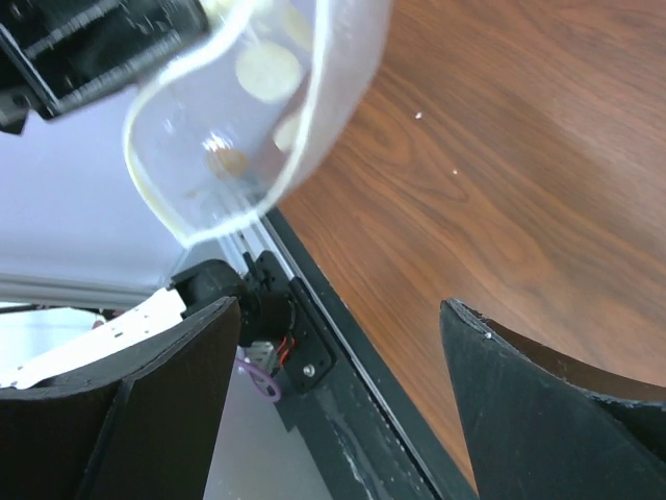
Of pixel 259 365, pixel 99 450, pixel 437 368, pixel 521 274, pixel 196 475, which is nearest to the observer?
pixel 99 450

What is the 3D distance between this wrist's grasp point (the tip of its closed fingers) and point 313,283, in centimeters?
38.0

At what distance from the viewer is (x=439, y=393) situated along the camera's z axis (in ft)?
1.293

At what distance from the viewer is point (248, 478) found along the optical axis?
1.761 feet

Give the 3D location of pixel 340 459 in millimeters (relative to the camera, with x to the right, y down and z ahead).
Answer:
(-1, 224, 448)

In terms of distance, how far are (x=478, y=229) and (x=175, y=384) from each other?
0.351 meters

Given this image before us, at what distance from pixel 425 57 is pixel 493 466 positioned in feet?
1.537

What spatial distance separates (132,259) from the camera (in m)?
0.718

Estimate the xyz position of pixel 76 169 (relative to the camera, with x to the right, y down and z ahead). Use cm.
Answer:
(-36.9, -12.1, 56.4)

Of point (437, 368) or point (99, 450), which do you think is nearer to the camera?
point (99, 450)

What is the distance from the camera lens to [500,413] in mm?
94

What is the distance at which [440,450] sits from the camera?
0.384 m

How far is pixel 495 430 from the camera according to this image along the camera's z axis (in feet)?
0.315

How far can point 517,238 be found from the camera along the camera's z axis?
0.370 meters

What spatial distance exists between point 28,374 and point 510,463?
0.422 metres

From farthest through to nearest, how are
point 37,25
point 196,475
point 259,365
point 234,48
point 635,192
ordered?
point 259,365, point 635,192, point 37,25, point 234,48, point 196,475

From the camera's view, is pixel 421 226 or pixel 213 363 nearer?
pixel 213 363

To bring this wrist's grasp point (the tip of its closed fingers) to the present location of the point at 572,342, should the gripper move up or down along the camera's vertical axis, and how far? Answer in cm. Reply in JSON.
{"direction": "down", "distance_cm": 5.1}

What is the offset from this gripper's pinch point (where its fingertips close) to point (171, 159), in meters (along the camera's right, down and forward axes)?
(-0.079, -0.063, 0.043)

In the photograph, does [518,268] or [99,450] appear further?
[518,268]

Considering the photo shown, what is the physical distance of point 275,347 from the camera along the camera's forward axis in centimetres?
52.7

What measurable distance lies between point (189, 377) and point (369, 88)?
48.8 centimetres

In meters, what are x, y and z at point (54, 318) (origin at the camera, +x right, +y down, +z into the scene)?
(-1.839, 0.396, 2.594)

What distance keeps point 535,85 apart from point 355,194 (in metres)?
0.223

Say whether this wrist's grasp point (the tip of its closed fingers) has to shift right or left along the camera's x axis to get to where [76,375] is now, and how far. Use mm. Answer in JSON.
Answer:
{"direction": "left", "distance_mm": 51}

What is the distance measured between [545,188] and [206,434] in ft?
1.141

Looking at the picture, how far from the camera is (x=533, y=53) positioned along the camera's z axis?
386mm
